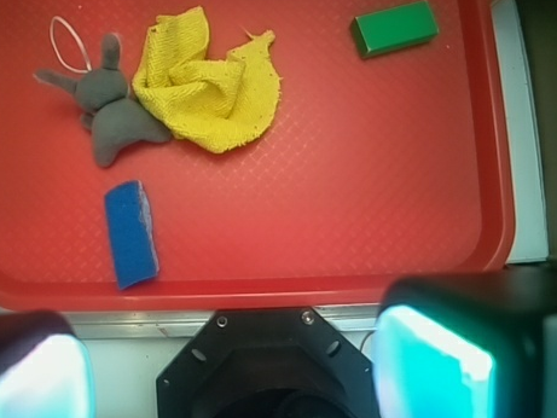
viewer distance to the green block located at (x=396, y=27) (metres):
0.307
width of the green block located at (x=396, y=27) in scene (metres):
0.033
the green block located at (x=396, y=27) long side (metres):
0.067
